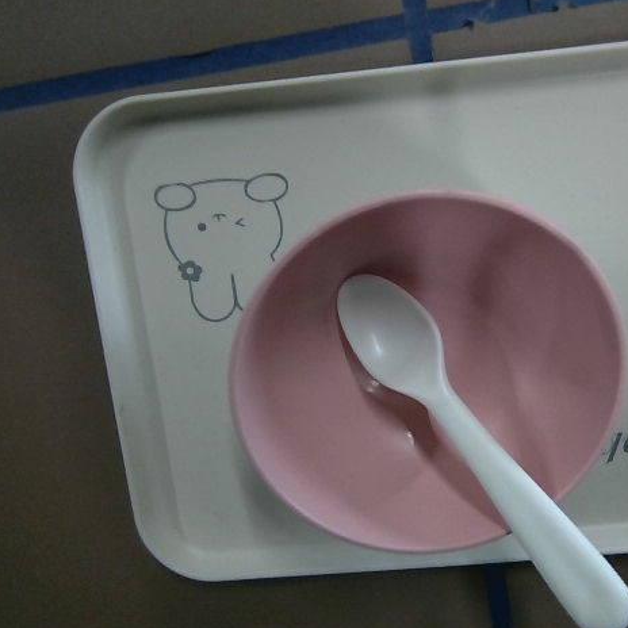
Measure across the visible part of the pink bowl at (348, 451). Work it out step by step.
Real size ≈ 13.6 cm
Edge pixels: (262, 477), (593, 264)
Size in pixels = √((593 − 262)² + (477 − 264)²) = 394 px
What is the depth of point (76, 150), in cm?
26.6
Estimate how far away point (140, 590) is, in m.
0.312
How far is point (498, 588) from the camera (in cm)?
30.3
